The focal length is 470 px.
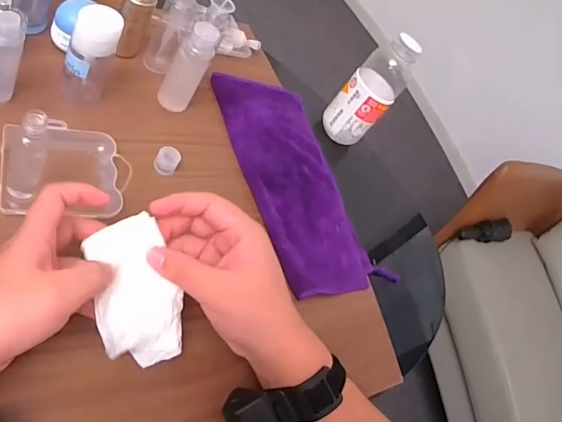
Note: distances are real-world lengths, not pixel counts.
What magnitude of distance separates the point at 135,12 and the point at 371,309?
1.424 ft

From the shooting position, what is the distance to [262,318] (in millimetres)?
327

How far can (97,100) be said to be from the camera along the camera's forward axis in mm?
468

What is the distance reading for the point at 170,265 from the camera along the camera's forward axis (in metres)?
0.325

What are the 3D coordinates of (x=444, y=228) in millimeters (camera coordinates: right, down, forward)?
(433, 45, 1164)

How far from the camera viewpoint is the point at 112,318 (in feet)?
1.023

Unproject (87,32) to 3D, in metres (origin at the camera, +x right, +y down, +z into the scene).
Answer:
(-0.175, -0.171, 0.389)

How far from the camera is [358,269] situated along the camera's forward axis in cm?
54.0

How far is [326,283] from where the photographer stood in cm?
49.5

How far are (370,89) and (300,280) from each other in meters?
0.301

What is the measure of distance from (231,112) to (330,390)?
35.1 cm

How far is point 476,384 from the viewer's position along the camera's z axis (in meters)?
1.089

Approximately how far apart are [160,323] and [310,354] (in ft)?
0.383

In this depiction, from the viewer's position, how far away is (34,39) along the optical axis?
0.476m

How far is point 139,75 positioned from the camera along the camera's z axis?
523mm

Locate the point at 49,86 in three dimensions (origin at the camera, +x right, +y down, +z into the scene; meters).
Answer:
(-0.243, -0.136, 0.444)
